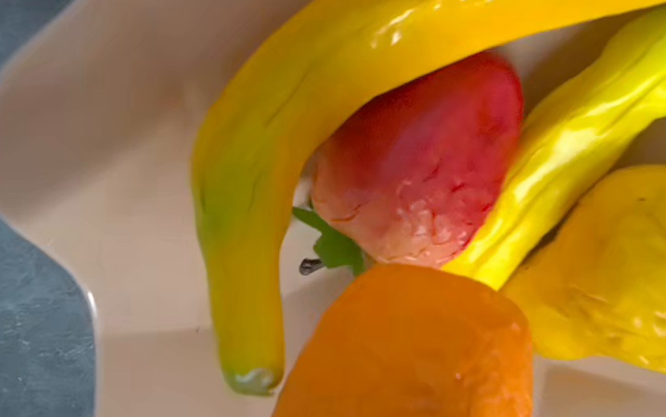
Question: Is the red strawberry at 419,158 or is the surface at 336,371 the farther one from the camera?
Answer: red strawberry at 419,158

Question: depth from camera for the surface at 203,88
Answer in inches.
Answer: 5.7

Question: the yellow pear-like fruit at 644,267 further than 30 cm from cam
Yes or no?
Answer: no

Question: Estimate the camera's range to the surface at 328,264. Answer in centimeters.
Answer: 17.0

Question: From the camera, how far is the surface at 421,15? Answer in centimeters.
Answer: 13.0

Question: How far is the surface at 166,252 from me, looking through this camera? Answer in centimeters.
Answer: 15.4

